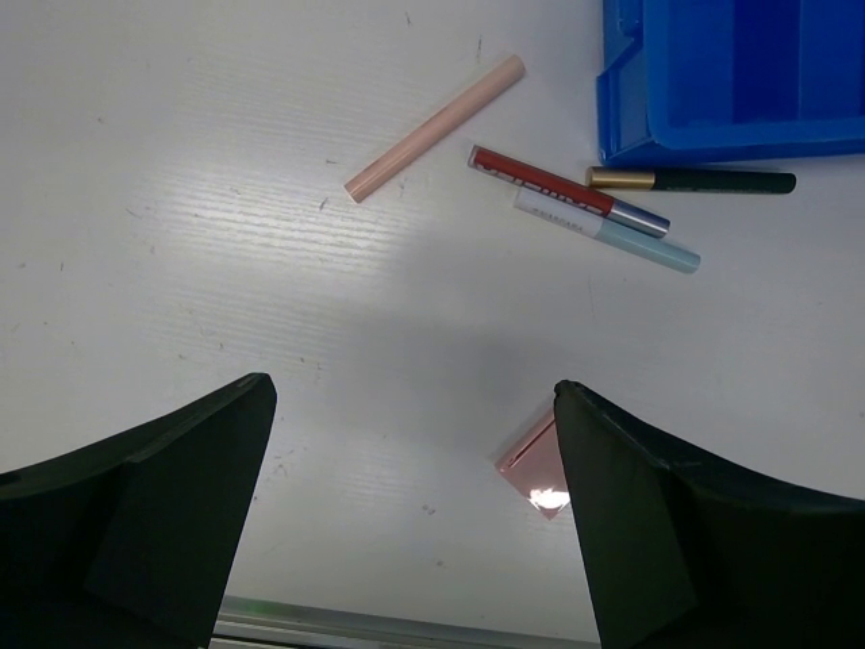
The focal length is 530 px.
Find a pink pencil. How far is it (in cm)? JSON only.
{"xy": [508, 73], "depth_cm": 31.7}
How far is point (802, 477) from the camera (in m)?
0.366
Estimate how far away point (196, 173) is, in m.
0.321
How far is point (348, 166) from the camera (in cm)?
32.5
